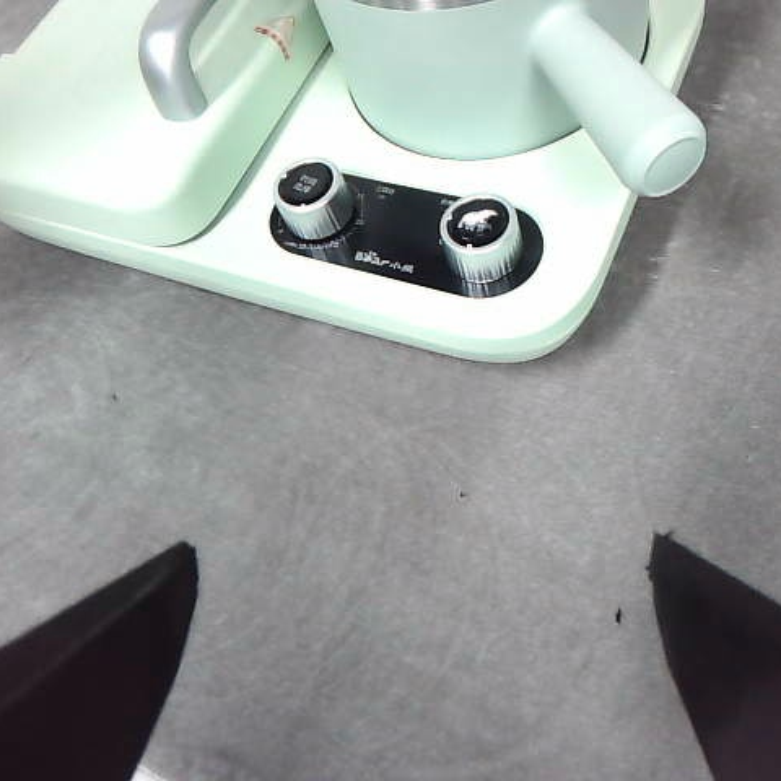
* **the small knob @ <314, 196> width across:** 3.3 centimeters.
